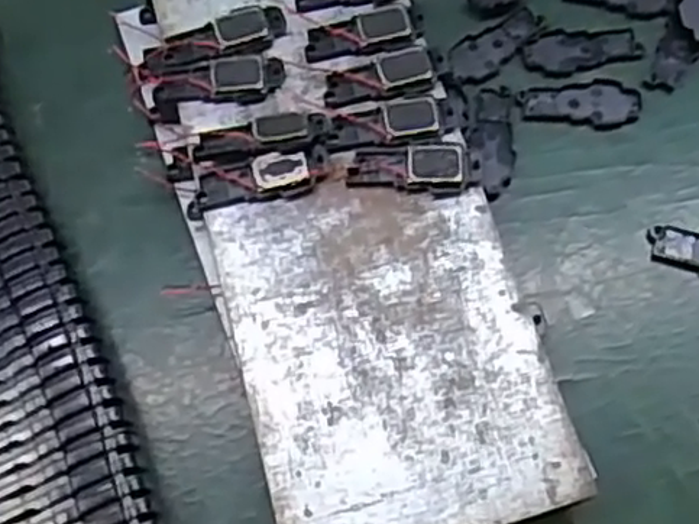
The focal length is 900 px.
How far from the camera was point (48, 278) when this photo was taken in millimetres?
262

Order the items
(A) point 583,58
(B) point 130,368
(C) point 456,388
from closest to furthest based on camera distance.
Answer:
(C) point 456,388 < (B) point 130,368 < (A) point 583,58

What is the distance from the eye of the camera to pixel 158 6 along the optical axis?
294 mm

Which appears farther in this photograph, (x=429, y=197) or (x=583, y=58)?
(x=583, y=58)

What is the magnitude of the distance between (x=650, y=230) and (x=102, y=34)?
7.60 inches

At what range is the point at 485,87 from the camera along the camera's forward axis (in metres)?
0.29

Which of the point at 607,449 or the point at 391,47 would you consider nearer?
the point at 607,449

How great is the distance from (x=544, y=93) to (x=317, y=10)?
0.08 m

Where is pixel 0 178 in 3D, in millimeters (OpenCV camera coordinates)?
(-103, -25, 275)

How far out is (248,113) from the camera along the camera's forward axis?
0.910 ft

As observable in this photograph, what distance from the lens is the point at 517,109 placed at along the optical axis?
29.0 centimetres

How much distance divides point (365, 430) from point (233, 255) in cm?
6.2

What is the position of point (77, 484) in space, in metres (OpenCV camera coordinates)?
(-0.069, 0.057, 0.239)

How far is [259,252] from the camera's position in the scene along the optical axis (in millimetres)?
260

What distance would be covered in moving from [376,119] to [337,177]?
2.2 cm

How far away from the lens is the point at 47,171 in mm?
293

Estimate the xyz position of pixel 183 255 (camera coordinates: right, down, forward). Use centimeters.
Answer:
(-5.0, -0.2, 27.9)

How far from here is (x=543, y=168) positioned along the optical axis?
283 mm

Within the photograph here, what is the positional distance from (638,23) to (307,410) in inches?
6.78

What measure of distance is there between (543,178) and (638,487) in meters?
0.10

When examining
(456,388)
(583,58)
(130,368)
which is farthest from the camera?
(583,58)

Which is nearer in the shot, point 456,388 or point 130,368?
point 456,388

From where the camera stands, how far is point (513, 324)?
0.25m
